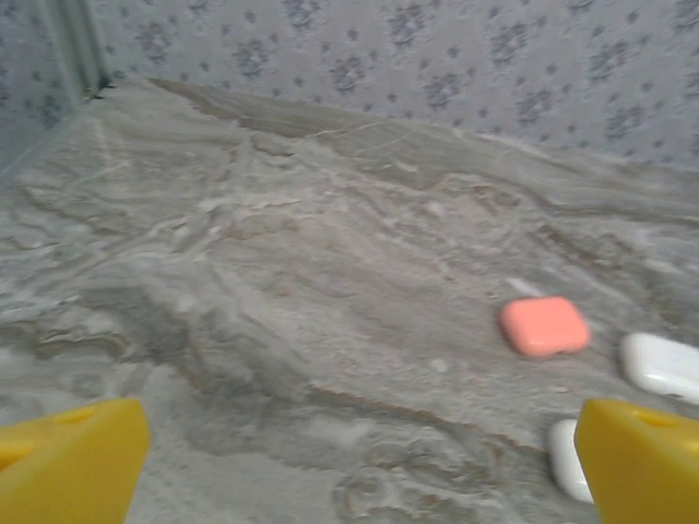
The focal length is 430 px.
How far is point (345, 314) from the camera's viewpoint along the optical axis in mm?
307

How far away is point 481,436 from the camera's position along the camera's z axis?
0.845 ft

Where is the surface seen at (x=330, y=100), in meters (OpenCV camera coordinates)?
(-0.031, -0.204, 0.539)

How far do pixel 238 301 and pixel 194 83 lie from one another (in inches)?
14.45

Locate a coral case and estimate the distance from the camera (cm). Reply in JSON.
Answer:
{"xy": [544, 325], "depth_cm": 30.0}

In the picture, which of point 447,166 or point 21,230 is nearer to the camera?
point 21,230

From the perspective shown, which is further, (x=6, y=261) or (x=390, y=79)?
(x=390, y=79)

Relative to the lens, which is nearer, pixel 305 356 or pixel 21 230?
pixel 305 356

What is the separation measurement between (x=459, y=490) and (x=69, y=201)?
14.15 inches

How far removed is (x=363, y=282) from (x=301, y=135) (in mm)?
216

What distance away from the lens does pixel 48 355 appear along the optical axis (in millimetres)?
255

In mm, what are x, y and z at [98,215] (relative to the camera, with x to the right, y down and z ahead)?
(-206, -38, 342)

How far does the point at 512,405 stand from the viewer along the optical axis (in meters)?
0.274

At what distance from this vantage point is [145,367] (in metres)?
0.259

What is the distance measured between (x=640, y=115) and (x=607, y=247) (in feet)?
0.756

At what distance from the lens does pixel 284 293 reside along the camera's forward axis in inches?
12.34

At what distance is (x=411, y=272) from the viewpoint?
34.5 centimetres

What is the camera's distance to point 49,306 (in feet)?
0.913
